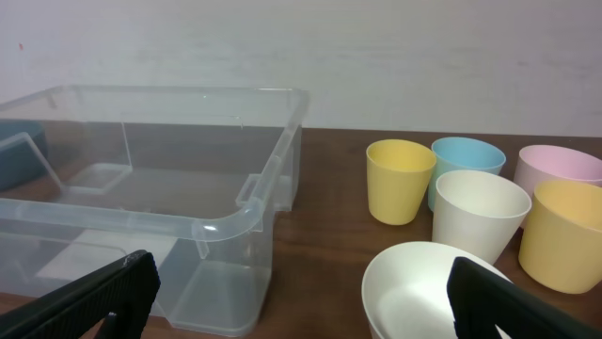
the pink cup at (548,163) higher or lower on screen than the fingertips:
Higher.
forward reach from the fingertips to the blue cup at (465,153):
268 mm.
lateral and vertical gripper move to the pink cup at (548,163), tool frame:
273 mm right / 61 mm down.
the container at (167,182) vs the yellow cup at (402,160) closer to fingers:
The yellow cup.
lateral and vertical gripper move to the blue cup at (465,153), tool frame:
198 mm right / 64 mm down.
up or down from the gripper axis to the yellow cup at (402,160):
Down.
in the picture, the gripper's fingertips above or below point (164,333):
Above.
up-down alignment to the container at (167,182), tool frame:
130 mm down.
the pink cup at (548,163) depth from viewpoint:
331 mm.
